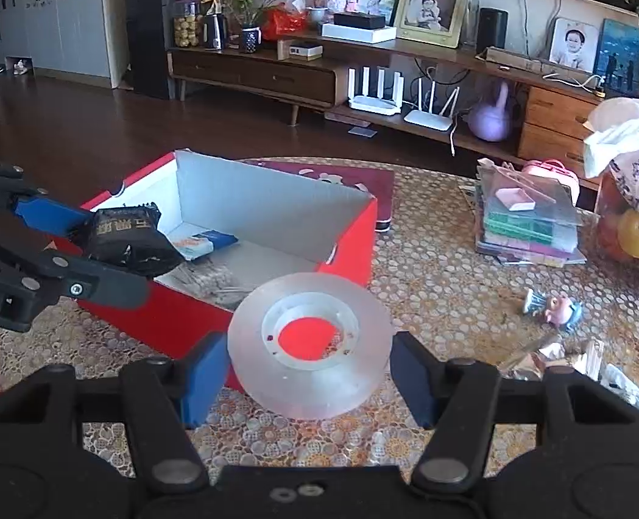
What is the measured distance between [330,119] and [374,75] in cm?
38.0

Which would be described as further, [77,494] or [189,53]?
[189,53]

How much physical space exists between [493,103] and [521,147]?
211mm

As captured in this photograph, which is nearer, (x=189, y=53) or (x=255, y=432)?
(x=255, y=432)

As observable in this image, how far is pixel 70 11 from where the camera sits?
107.85 inches

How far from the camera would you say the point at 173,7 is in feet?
7.25

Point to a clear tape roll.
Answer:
[310, 346]

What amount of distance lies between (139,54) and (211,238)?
8.406ft

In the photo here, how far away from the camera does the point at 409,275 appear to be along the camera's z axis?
522 millimetres

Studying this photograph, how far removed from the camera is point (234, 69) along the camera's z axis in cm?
216.4

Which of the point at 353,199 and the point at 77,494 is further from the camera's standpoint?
the point at 353,199

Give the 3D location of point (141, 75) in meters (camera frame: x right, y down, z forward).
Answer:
(-1.152, -1.177, 2.614)

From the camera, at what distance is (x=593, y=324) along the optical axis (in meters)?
0.45

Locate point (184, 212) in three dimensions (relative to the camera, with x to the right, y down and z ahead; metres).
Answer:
(-0.178, -0.062, 0.582)

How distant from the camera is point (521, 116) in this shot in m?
1.67

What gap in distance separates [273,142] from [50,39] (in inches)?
105.33

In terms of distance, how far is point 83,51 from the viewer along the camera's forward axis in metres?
2.90

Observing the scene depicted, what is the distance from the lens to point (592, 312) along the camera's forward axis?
0.47 m
